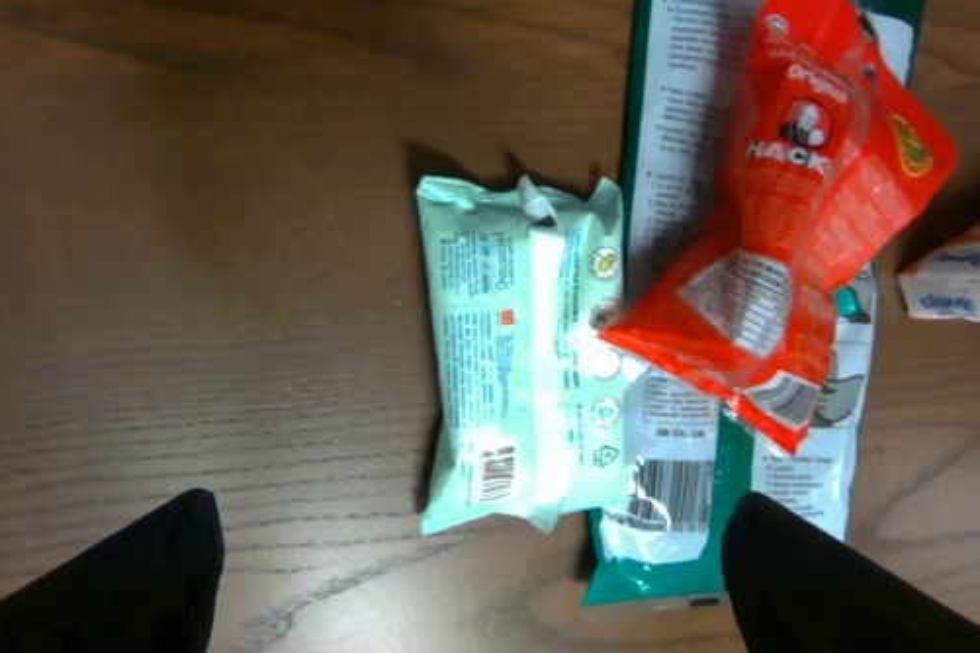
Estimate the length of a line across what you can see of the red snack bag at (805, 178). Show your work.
Actual span ≈ 14.8 cm
Endpoints: (692, 384), (877, 49)
Span in the image = √((877 − 692)² + (384 − 49)²) = 383 px
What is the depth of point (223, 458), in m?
0.226
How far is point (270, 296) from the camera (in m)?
0.224
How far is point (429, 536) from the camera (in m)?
0.252
